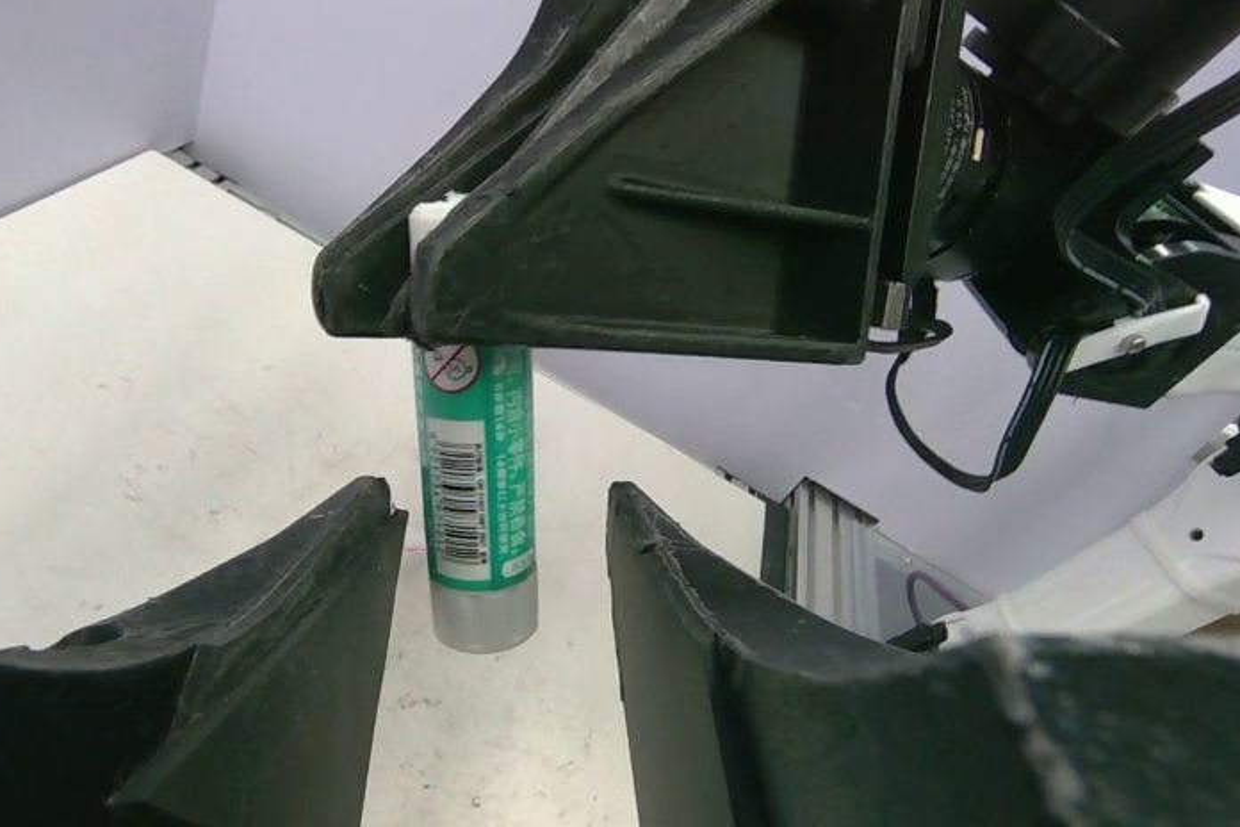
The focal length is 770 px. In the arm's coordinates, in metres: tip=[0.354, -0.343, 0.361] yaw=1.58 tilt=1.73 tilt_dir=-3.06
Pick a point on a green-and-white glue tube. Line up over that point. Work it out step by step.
Green-and-white glue tube: at (473, 380)
Spot straight below the gripper: (496, 496)
Offset right in the image ~ -0.017 m
Offset up in the image ~ -0.010 m, after correcting for the viewing angle (in raw pixels, the point is above the landing spot)
Image right, in the arm's axes = (cos(yaw), sin(yaw)) = (cos(1.58), sin(1.58)) = (-0.009, 1.000)
Image up, in the arm's axes = (-sin(yaw), cos(yaw)) = (-1.000, -0.009)
Move = offset right * image right + offset up * image up = -0.017 * (-0.009, 1.000) + (-0.010) * (-1.000, -0.009) = (0.010, -0.017) m
New position = tip + move = (0.354, -0.343) + (0.010, -0.017) = (0.364, -0.360) m
Distance to move = sqrt(0.010**2 + (-0.017)**2) = 0.01972 m
Lined up before the move (within 0.02 m)? 0.01972 < 0.02, so yes
